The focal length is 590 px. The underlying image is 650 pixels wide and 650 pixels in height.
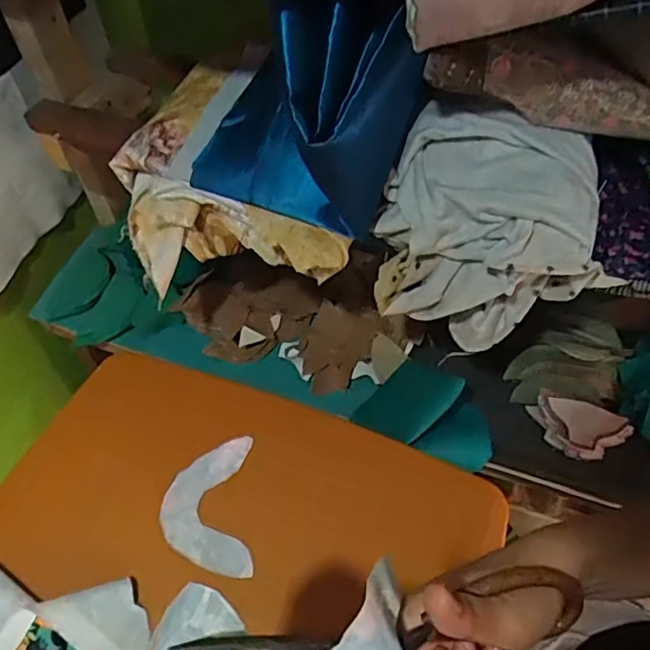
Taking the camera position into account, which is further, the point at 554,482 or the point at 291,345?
the point at 291,345

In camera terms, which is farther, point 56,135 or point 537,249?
point 56,135

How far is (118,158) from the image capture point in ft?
1.900

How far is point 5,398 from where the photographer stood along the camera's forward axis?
0.916 metres

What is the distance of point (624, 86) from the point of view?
18.59 inches

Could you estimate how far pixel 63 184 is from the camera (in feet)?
2.897

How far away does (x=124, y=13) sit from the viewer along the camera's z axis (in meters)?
0.836

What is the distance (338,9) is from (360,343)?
41.7cm

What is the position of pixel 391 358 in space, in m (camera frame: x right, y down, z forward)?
(0.086, 0.043, 0.761)

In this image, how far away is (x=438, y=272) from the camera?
0.541 meters

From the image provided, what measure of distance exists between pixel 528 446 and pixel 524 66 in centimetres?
45.8

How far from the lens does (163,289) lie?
24.45 inches

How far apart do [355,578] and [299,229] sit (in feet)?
1.036

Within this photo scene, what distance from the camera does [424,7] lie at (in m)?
0.376

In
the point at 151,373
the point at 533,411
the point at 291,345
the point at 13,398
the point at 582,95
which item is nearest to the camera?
the point at 582,95

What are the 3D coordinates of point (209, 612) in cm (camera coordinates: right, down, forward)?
(-5.1, 12.7, 26.1)

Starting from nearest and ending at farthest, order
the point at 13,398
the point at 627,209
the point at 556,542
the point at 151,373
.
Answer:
1. the point at 556,542
2. the point at 627,209
3. the point at 151,373
4. the point at 13,398

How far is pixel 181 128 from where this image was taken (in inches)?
22.79

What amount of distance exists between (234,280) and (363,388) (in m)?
0.236

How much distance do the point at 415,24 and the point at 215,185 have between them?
9.39 inches

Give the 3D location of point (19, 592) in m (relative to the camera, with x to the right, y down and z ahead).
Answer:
(-0.266, 0.234, 0.514)

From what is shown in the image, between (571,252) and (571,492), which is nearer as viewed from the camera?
(571,252)

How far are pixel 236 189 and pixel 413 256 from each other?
0.176m
